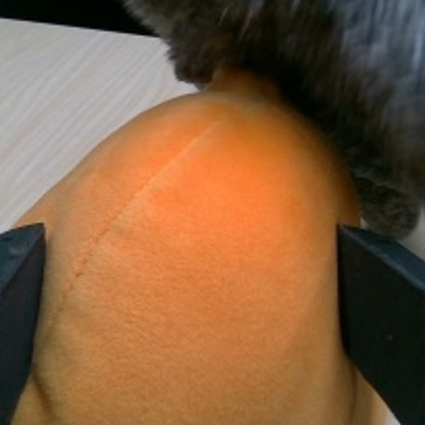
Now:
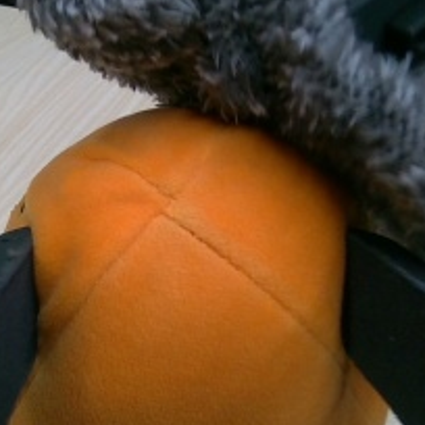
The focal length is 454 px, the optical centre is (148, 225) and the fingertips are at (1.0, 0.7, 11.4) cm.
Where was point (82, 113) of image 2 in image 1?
[95, 111]
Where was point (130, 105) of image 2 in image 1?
[143, 102]
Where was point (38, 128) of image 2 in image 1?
[51, 126]
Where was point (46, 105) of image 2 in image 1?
[59, 105]
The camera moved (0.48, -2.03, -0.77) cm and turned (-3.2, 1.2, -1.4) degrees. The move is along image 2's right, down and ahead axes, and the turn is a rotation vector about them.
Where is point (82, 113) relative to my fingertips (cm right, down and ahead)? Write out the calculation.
In image 1: (95, 111)
Lens distortion: small
Corrected for the turn = (95, 111) rotated by (3.2, -1.2, 1.4) degrees = (88, 82)
Parallax in y = 82 - 113 = -31 px
Pixels from centre = 82 - 225 = -143 px
Depth = (focal length * move down - pixels from centre * move ahead) / parallax = (454 * (-2.03) - (-143) * (-0.77)) / (-31) = (-921.62 - 110.11) / (-31) = -1031.73 / (-31) = 33.3 cm
Right of the camera = (x - centre x) * depth / focal length = (82 - 148) * 33.3 / 454 = -4.8 cm
Down from the camera = (y - centre y) * depth / focal length = (113 - 225) * 33.3 / 454 = -8.2 cm
From the fingertips = (right, down, depth) - fingertips = (-4.8, -8.2, 33.3) - (1.0, 0.7, 11.4) = (-5.8, -8.9, 21.9) cm
Between the fingers? no
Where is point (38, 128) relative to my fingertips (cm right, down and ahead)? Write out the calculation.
In image 1: (51, 126)
Lens distortion: small
Corrected for the turn = (51, 126) rotated by (3.2, -1.2, 1.4) degrees = (42, 96)
Parallax in y = 96 - 128 = -32 px
Pixels from centre = 96 - 225 = -129 px
Depth = (focal length * move down - pixels from centre * move ahead) / parallax = (454 * (-2.03) - (-129) * (-0.77)) / (-32) = (-921.62 - 99.33) / (-32) = -1020.95 / (-32) = 31.9 cm
Right of the camera = (x - centre x) * depth / focal length = (38 - 148) * 31.9 / 454 = -7.7 cm
Down from the camera = (y - centre y) * depth / focal length = (128 - 225) * 31.9 / 454 = -6.8 cm
From the fingertips = (right, down, depth) - fingertips = (-7.7, -6.8, 31.9) - (1.0, 0.7, 11.4) = (-8.7, -7.5, 20.5) cm
Between the fingers? no
